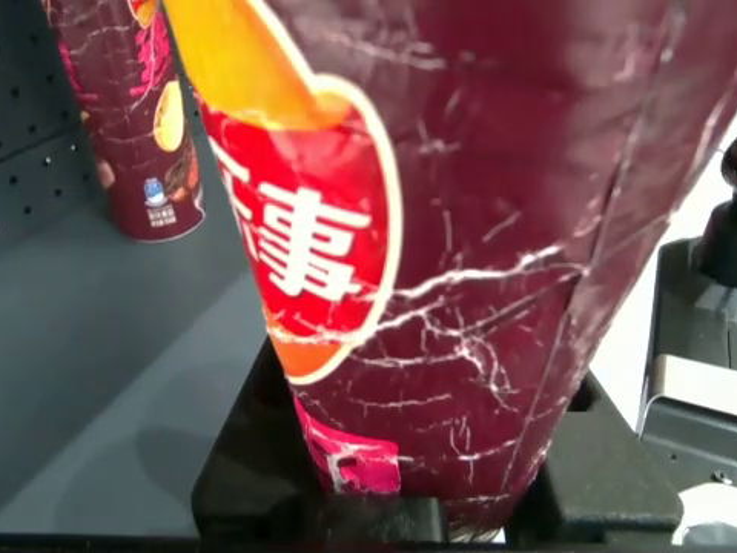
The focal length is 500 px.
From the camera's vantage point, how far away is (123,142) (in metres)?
0.30

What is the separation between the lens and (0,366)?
0.878 feet

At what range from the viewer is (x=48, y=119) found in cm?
33.3

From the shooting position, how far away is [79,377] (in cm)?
26.7

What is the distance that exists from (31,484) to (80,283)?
0.13 m

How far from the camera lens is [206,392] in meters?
0.27

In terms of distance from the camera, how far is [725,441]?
409 millimetres

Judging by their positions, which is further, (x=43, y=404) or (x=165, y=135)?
(x=165, y=135)

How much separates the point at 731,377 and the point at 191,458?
1.480 ft

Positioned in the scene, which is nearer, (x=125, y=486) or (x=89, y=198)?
(x=125, y=486)

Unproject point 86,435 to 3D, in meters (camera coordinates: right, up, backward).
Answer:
(-0.138, -0.078, -0.244)

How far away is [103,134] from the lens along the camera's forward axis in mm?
299

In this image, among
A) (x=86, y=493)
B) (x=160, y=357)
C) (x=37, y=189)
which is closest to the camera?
(x=86, y=493)

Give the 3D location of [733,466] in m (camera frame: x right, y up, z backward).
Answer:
(0.295, -0.154, -0.404)

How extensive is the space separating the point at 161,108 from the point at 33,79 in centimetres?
9.3

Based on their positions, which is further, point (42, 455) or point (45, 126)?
point (45, 126)

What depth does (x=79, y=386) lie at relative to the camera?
26.3 centimetres

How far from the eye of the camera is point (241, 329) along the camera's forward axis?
303mm

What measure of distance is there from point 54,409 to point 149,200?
0.470 ft

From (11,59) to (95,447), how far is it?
0.779 ft

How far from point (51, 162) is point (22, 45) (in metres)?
0.07

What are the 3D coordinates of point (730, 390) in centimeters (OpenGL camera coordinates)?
(31.0, -9.8, -42.9)

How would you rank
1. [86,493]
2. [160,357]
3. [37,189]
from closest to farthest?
[86,493], [160,357], [37,189]
